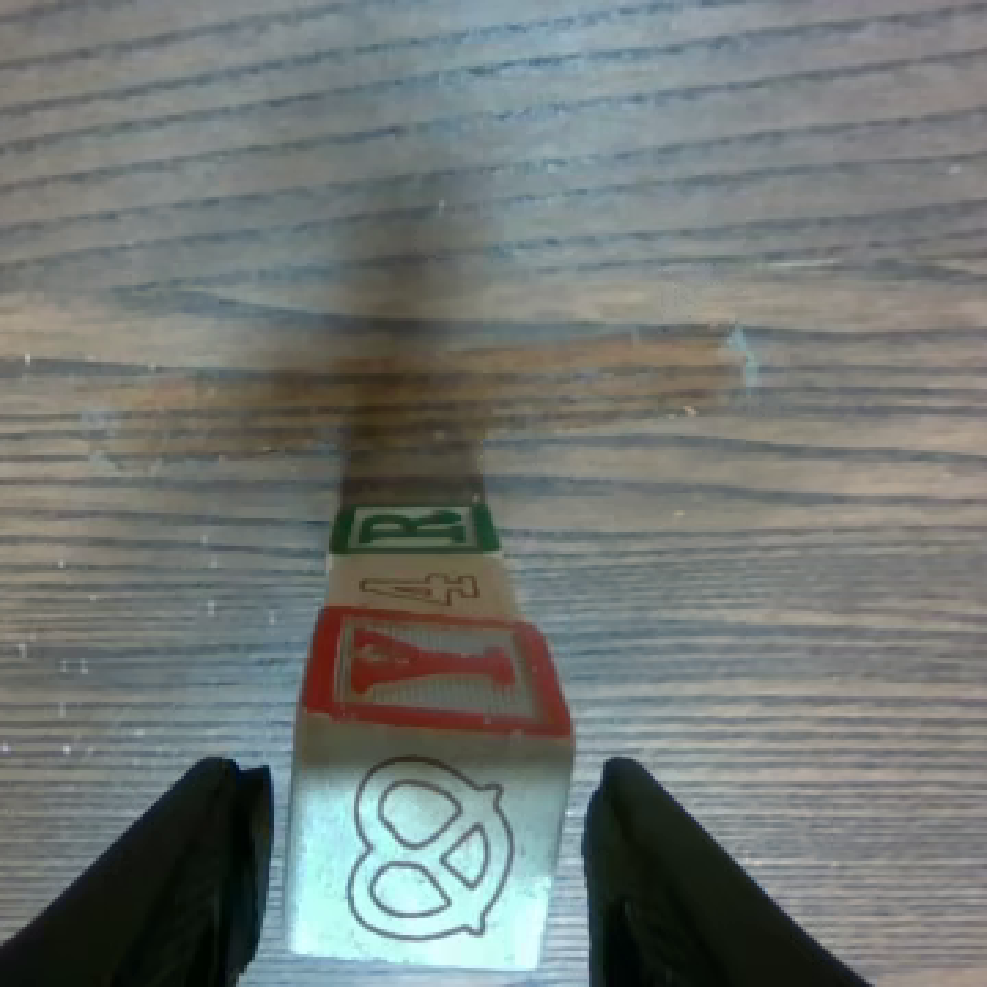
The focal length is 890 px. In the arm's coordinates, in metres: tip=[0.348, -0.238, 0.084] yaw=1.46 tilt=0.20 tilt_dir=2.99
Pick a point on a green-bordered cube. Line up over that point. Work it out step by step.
Green-bordered cube: pixel (409, 530)
Where the gripper would land: (390, 811)
Error right in the picture ≈ 0.003 m
Error up in the picture ≈ 0.009 m
Picture right, in the arm's axes = (cos(yaw), sin(yaw)) = (cos(1.46), sin(1.46)) = (0.111, 0.994)
Picture up, in the arm's axes = (-sin(yaw), cos(yaw)) = (-0.994, 0.111)
Move = error right × picture right + error up × picture up = 0.003 × (0.111, 0.994) + 0.009 × (-0.994, 0.111) = (-0.009, 0.004) m
Target = tip + move = (0.348, -0.238) + (-0.009, 0.004) = (0.339, -0.234) m
Distance to move = √((-0.009)² + 0.004²) = 0.010 m
Lined up before the move (within 0.02 m)? 0.010 < 0.02, so yes
